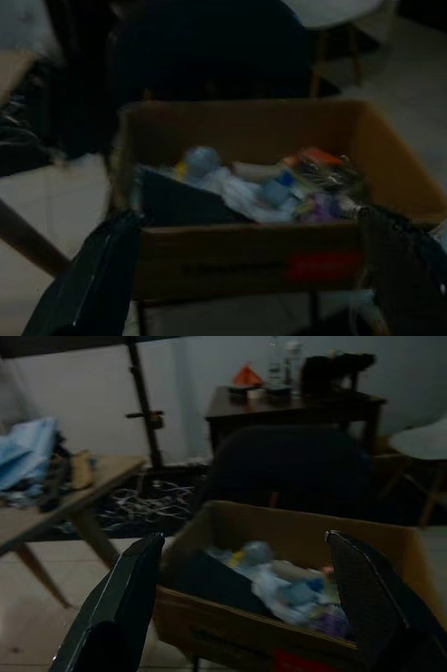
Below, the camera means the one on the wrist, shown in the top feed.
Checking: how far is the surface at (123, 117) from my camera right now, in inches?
Looks like 26.0 in.
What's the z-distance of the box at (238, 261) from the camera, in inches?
18.9 in from the camera.
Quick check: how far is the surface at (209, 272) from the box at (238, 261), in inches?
Around 1.7 in.
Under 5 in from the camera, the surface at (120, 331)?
Yes
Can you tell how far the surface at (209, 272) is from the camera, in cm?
49.1 cm from the camera.
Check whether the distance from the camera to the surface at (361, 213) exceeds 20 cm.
No
